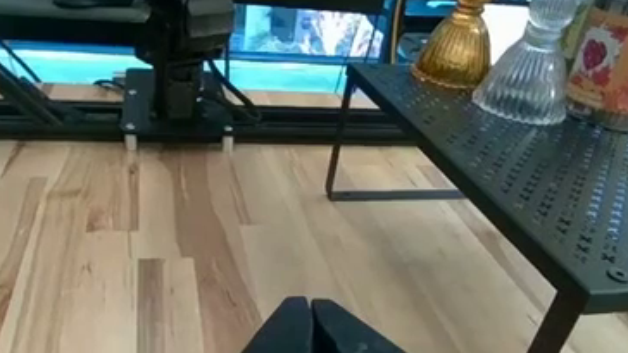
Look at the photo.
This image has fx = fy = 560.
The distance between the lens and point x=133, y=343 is 0.35 meters.
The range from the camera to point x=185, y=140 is 0.63 meters.
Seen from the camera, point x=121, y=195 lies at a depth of 0.52 meters.
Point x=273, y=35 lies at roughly 3.19 meters from the camera.
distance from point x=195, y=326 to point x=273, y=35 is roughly 2.95 meters
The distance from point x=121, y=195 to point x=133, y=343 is 0.20 meters.
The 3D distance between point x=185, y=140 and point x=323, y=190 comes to 0.17 meters.
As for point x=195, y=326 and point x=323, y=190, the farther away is point x=323, y=190.
